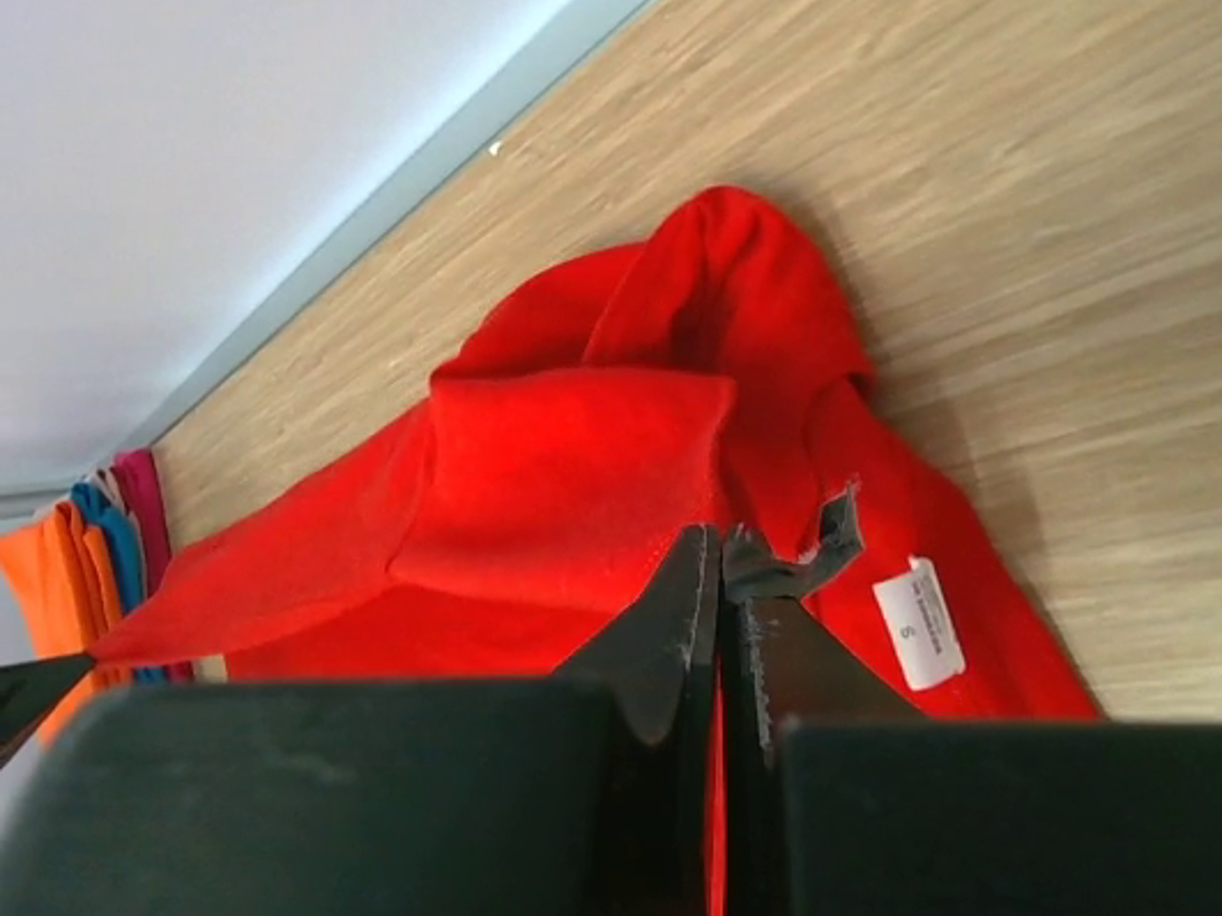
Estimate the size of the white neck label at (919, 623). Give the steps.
Actual span ≈ 2.6 cm
Edges: (901, 573), (941, 681)
Apparent span = sqrt((941 - 901)^2 + (681 - 573)^2) = 115 px
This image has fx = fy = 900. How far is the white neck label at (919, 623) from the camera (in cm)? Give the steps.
Distance = focal length * actual span / apparent span = 900 * 2.6 / 115 = 20.3 cm
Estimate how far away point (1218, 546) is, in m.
0.199
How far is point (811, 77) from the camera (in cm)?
26.0
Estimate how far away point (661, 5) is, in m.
0.296
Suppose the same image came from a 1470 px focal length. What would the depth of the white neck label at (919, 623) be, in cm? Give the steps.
Distance = focal length * actual span / apparent span = 1470 * 2.6 / 115 = 33.2 cm
